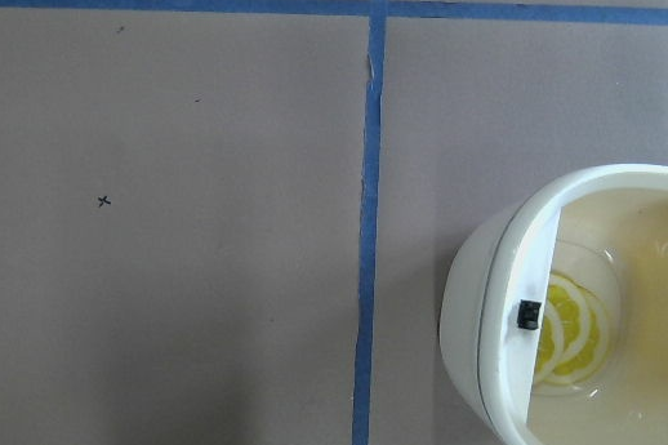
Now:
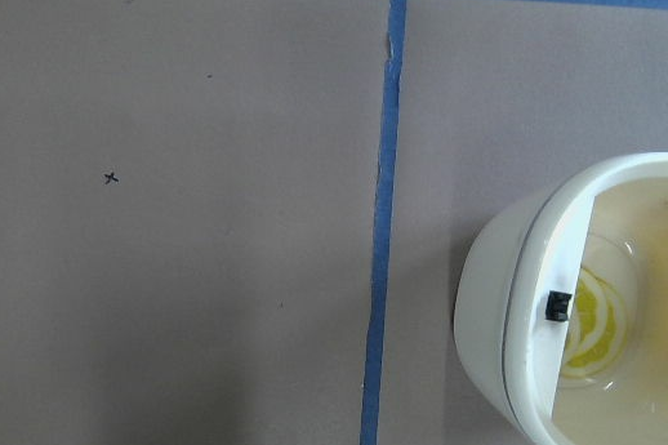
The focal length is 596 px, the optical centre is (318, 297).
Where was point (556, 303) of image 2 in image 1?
[527, 312]
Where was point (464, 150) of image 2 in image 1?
[446, 165]
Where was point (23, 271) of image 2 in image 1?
[20, 293]
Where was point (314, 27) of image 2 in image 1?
[296, 51]
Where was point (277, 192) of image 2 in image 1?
[265, 211]
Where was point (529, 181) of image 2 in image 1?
[510, 193]
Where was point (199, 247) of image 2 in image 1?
[190, 265]
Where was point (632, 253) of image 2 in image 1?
[613, 261]
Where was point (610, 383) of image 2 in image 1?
[595, 390]
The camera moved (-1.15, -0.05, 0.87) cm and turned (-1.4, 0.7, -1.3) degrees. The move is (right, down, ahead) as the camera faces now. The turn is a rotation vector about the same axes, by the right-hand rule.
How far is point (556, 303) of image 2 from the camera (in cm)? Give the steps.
In image 1: (527, 312)
Lens distortion: small
Corrected for the turn = (527, 312) rotated by (1.4, -0.7, 1.3) degrees = (519, 302)
Disparity in x = 519 - 556 = -37 px
Pixels from centre = 519 - 318 = 201 px
Depth = (focal length · move right - pixels from centre · move ahead) / disparity = (596 · (-1.15) - 201 · 0.87) / (-37) = (-685.4 - 174.87) / (-37) = -860.27 / (-37) = 23.3 cm
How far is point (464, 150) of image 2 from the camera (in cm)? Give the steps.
In image 1: (446, 165)
Lens distortion: small
Corrected for the turn = (446, 165) rotated by (1.4, -0.7, 1.3) degrees = (442, 153)
Disparity in x = 442 - 464 = -22 px
Pixels from centre = 442 - 318 = 124 px
Depth = (focal length · move right - pixels from centre · move ahead) / disparity = (596 · (-1.15) - 124 · 0.87) / (-22) = (-685.4 - 107.88) / (-22) = -793.28 / (-22) = 36.1 cm
